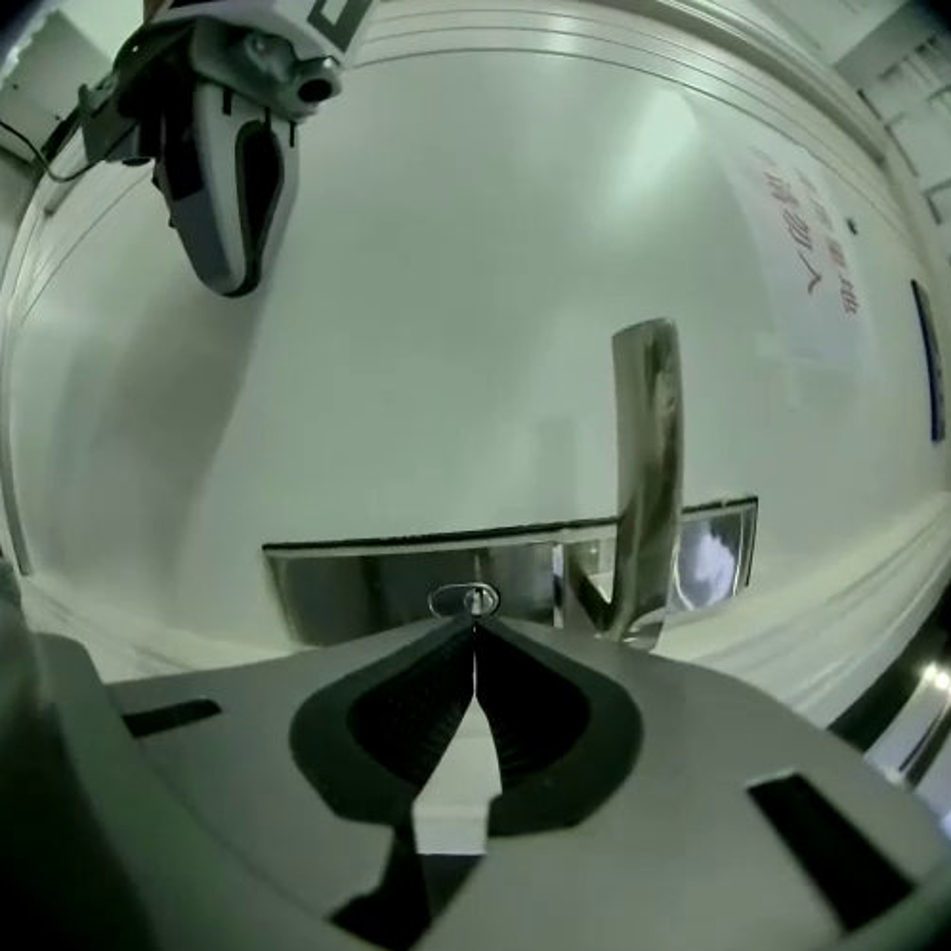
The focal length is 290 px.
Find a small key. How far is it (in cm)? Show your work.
Location: (468, 600)
Edge pixels: (428, 599), (499, 599)
Span in the image = 499 − 428 = 71 px
True span ≈ 4.1 cm
Depth = focal length × true span / span in the image = 290 × 4.1 / 71 = 16.7 cm
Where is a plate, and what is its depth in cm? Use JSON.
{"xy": [358, 583], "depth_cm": 16.2}
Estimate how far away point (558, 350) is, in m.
0.154
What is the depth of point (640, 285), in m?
0.144
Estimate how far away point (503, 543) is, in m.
0.157
